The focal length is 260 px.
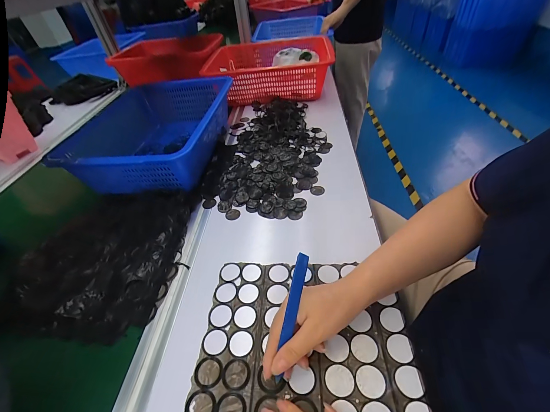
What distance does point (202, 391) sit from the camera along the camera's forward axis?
0.945 feet

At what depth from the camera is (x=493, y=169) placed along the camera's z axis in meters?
0.31

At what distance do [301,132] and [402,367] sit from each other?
0.53m

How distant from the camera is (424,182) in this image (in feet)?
5.06

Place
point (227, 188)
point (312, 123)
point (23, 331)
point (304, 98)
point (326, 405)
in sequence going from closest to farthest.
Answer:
point (326, 405)
point (23, 331)
point (227, 188)
point (312, 123)
point (304, 98)

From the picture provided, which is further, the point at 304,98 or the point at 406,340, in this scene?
the point at 304,98

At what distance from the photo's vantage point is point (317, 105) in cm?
77.2

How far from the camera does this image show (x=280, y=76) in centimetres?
72.2

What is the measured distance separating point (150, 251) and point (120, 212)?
12.4 centimetres

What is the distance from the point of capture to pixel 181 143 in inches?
26.84

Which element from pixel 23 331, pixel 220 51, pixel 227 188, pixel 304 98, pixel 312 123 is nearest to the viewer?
pixel 23 331

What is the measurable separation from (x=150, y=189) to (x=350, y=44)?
1189mm

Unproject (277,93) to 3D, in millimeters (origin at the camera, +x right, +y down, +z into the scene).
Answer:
(7, -341, 771)

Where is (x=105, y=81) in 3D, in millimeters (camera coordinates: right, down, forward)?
(-681, -499, 1024)

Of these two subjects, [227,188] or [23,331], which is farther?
[227,188]

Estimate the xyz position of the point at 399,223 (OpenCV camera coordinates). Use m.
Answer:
(0.293, 0.041, 0.600)

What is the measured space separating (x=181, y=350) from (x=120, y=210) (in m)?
0.31

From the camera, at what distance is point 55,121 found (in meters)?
0.87

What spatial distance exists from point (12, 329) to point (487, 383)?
22.69 inches

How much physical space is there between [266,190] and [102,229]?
31.8cm

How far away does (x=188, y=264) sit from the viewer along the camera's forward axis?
16.24 inches

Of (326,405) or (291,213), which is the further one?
(291,213)

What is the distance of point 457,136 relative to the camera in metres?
2.06
